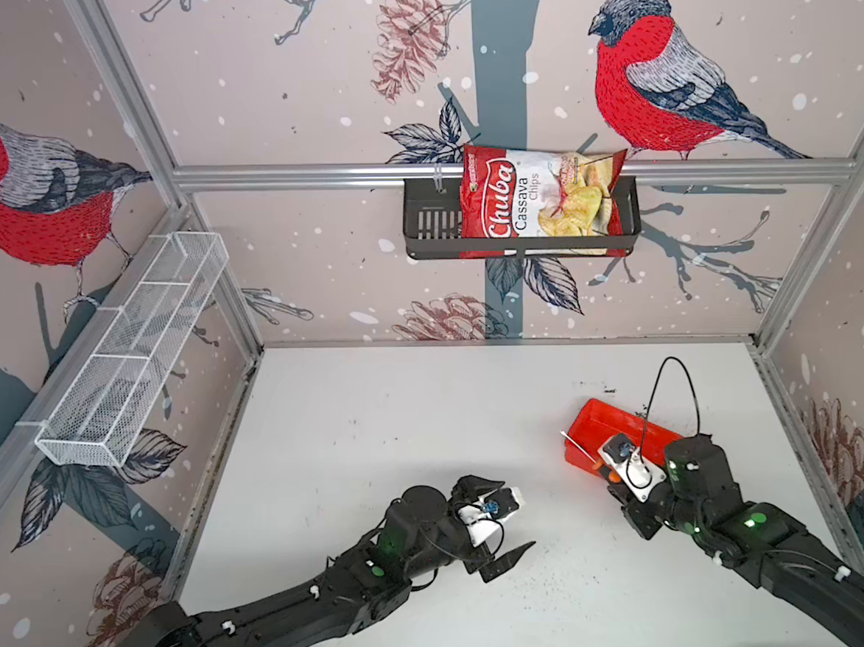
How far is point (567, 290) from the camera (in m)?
1.186
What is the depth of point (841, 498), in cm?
101.9
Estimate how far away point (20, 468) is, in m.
0.609
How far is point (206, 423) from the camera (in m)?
1.144
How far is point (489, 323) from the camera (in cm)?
124.4
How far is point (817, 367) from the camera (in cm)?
108.9
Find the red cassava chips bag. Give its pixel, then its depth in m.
(504, 192), 0.892 m
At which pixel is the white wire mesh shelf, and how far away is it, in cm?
(131, 346), 79.8 cm
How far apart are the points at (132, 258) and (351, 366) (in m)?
0.471
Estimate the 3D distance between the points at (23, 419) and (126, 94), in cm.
52.2
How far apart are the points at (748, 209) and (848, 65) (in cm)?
25.6
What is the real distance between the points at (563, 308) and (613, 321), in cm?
12.0
